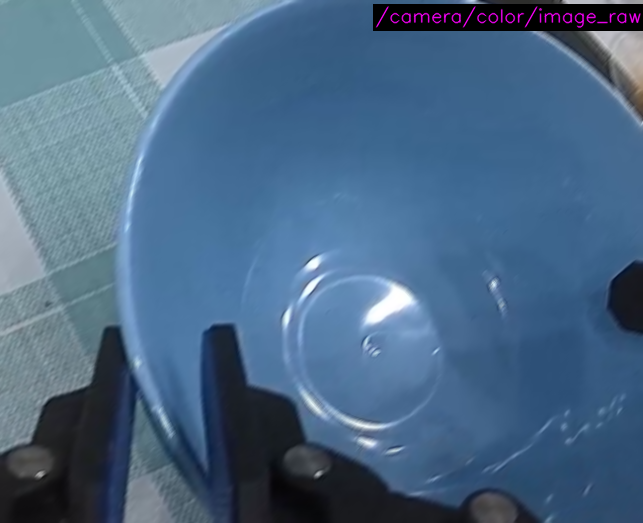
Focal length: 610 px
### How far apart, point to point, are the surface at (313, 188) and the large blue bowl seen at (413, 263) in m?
0.047 m

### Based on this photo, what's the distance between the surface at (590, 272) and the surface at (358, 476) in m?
0.139 m

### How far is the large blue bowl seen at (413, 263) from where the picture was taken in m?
0.214 m

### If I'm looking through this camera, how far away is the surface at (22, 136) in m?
0.210 m

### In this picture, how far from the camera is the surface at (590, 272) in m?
0.190 m

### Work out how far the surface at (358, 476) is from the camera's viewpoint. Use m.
0.083 m

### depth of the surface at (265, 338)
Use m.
0.188 m

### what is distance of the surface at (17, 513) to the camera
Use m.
0.069 m

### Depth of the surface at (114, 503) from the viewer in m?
0.077 m

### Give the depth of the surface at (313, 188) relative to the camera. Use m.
0.195 m

